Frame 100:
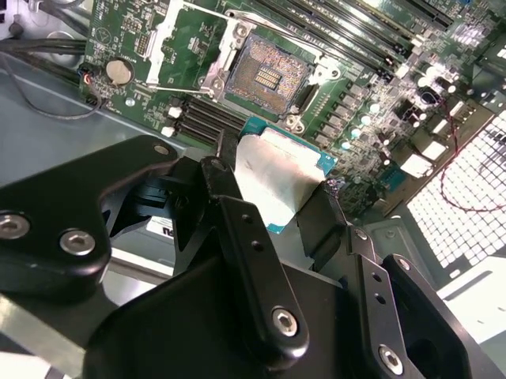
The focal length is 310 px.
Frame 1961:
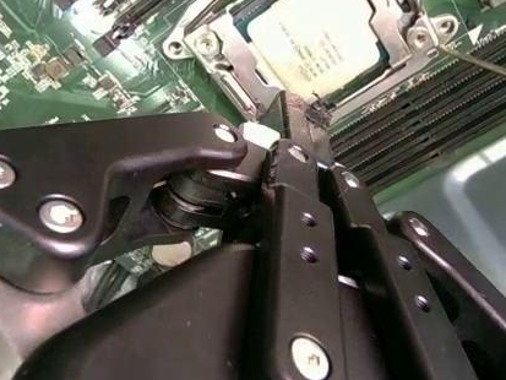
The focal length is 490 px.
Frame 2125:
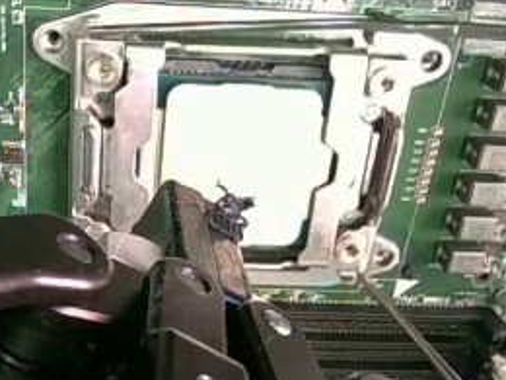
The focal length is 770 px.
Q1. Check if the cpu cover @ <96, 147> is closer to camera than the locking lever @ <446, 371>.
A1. yes

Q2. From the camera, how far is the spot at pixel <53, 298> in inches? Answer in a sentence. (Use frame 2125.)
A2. In camera coordinates, the spot at pixel <53, 298> has a depth of 4.0 in.

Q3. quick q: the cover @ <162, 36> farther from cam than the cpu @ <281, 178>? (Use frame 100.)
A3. yes

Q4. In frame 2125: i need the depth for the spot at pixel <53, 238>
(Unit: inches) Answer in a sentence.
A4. Along the camera's viewing axis, the spot at pixel <53, 238> is 4.2 in out.

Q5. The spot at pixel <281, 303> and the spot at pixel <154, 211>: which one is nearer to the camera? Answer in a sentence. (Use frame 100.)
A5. Comparing the spot at pixel <281, 303> with the spot at pixel <154, 211>, the nearer to the camera is the spot at pixel <281, 303>.

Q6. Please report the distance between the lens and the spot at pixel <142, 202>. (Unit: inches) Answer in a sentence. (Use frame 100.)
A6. From where the picture was taken, the spot at pixel <142, 202> is about 4.0 in away.

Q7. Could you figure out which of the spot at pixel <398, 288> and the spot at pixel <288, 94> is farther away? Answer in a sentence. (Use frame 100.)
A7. Checking the spot at pixel <398, 288> against the spot at pixel <288, 94>, the farther from the camera turns out to be the spot at pixel <288, 94>.

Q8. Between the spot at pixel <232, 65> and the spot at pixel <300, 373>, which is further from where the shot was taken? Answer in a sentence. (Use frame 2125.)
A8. Of the spot at pixel <300, 373> and the spot at pixel <232, 65>, the camera is farther from the spot at pixel <232, 65>.

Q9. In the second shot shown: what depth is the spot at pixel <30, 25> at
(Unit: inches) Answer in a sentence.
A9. The picture puts the spot at pixel <30, 25> at a depth of 7.2 in.

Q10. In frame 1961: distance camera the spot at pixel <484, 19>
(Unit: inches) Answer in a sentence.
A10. The spot at pixel <484, 19> lies at roughly 7.4 in from the camera.

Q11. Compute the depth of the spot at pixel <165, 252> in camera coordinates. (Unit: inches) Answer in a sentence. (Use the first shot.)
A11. The distance from the camera to the spot at pixel <165, 252> is 7.4 in.

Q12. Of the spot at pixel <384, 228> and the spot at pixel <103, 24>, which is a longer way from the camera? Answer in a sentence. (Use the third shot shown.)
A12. Of the spot at pixel <384, 228> and the spot at pixel <103, 24>, the one sitting further away is the spot at pixel <384, 228>.

